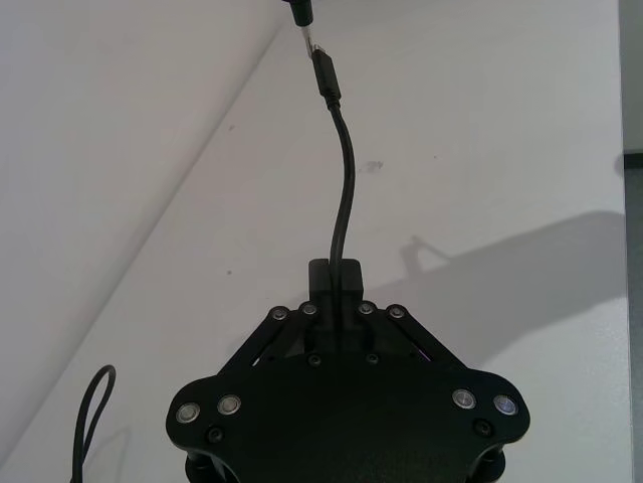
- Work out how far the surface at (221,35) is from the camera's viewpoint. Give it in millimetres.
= 623
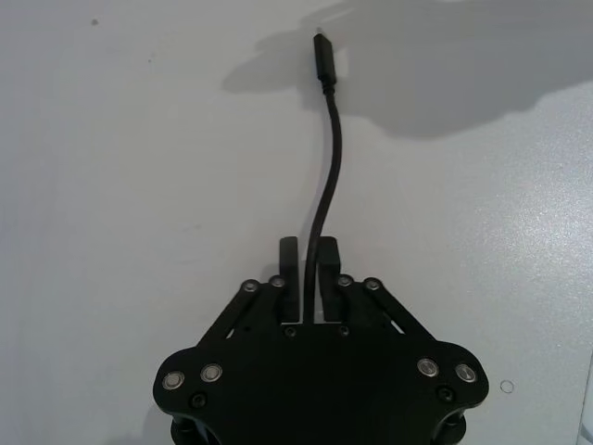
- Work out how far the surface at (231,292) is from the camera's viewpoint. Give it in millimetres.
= 178
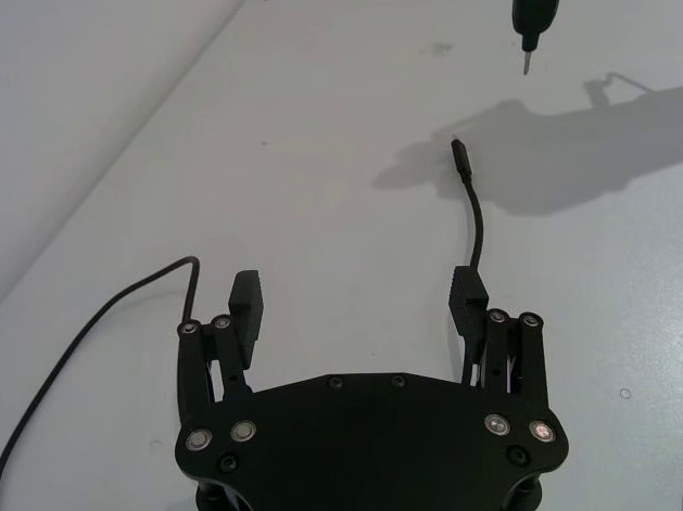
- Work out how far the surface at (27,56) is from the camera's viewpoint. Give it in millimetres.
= 374
